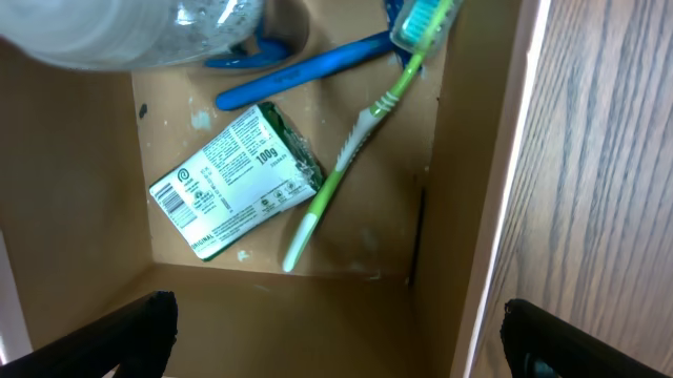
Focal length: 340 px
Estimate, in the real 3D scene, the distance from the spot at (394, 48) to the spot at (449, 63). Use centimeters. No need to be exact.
3 cm.

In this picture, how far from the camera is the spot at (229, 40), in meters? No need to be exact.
0.11 m.

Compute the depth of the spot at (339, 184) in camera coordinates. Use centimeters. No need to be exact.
21 cm.

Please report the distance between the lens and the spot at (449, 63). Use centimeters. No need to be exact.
18 cm.

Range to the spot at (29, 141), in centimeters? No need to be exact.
14 cm.

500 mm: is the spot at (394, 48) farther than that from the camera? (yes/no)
No.

